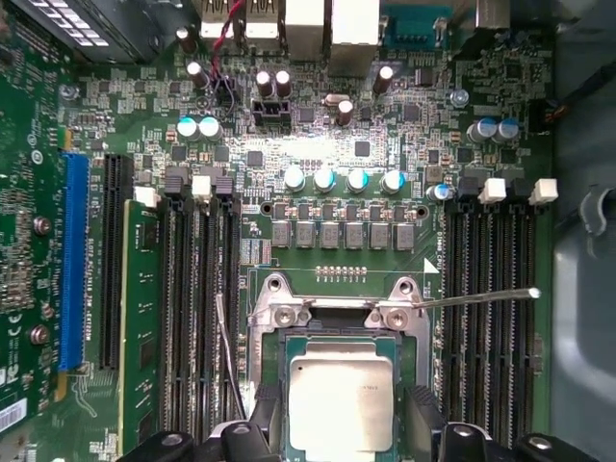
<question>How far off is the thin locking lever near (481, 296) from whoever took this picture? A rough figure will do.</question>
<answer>~4 in</answer>
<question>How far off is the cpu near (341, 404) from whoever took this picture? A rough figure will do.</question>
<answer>~6 in</answer>
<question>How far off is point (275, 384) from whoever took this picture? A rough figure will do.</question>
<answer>~5 in</answer>
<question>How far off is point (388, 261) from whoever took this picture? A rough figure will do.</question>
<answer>~6 in</answer>
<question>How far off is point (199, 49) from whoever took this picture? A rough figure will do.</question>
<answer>~6 in</answer>
